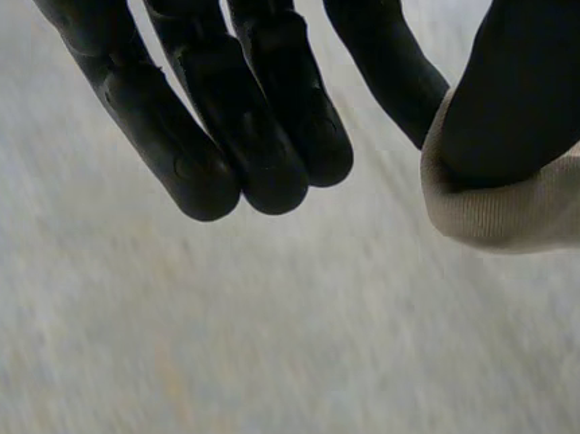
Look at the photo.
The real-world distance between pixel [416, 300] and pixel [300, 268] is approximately 14 centimeters.
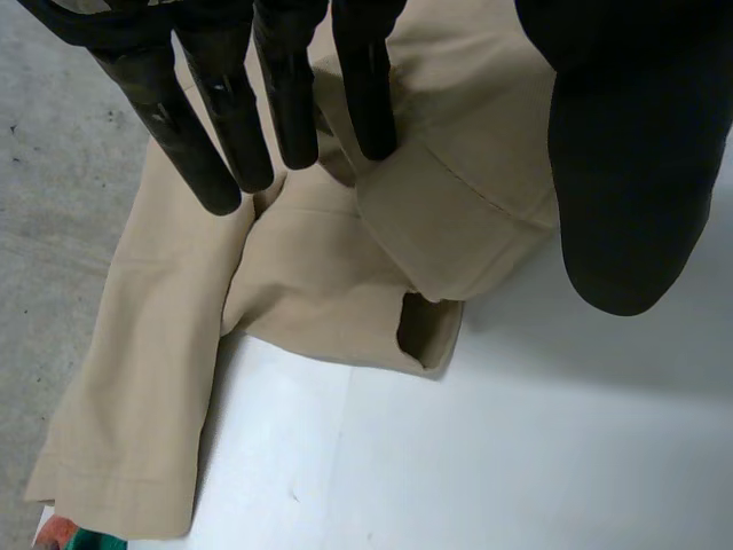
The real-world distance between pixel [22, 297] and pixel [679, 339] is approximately 66 centimeters.
